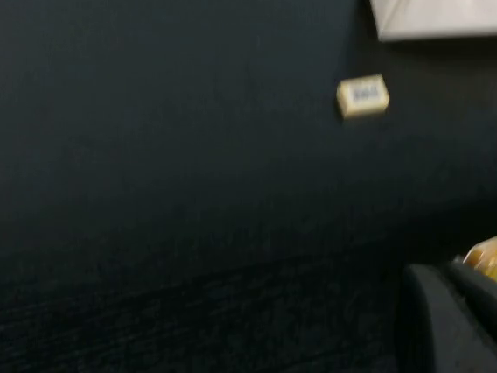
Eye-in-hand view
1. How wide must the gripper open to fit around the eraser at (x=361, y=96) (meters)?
0.039 m
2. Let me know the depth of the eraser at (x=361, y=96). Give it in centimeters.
40.9 cm
